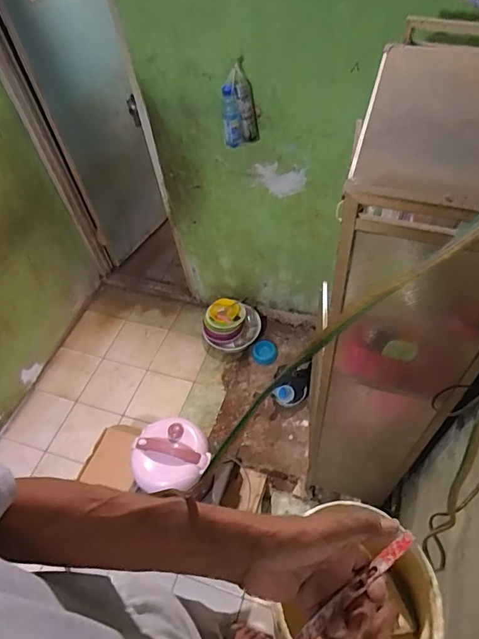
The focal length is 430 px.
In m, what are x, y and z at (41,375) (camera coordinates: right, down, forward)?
(-1.209, 0.343, 2.662)

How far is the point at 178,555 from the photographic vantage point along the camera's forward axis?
341 millimetres

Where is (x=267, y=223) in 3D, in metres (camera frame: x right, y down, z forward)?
(0.145, -0.475, 2.099)

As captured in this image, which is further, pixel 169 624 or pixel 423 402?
pixel 423 402

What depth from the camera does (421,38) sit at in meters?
1.030

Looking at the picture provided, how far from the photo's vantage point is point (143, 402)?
8.391ft

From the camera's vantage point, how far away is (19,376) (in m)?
2.436

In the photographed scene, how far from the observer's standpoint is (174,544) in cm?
34.0

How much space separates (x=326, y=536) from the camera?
0.323 metres

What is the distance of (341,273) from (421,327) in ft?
0.766

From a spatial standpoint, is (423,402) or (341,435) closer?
(423,402)

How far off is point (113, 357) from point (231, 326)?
2.568ft

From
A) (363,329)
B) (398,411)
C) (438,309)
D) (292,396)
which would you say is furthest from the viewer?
(292,396)

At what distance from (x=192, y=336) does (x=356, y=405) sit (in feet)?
5.412

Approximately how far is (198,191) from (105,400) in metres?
1.339

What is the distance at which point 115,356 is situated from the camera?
8.904ft

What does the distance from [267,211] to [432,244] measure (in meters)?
1.374

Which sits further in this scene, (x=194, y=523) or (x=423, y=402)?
(x=423, y=402)

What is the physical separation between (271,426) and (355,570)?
1914 mm

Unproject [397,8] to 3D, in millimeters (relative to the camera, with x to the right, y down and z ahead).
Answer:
(507, -993, 1343)

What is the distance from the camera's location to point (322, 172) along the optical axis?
73.13 inches

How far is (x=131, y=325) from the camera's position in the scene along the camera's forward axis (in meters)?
2.879

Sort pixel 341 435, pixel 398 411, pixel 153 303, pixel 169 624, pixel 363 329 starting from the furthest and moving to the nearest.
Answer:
pixel 153 303, pixel 341 435, pixel 398 411, pixel 363 329, pixel 169 624
